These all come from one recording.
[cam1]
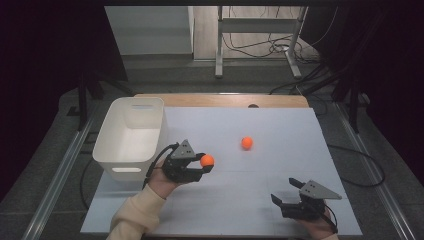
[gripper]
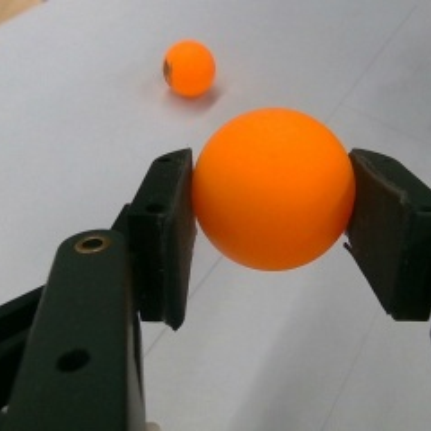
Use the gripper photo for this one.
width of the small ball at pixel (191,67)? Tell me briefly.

In reality, the small ball at pixel (191,67) is 3.7 cm wide.

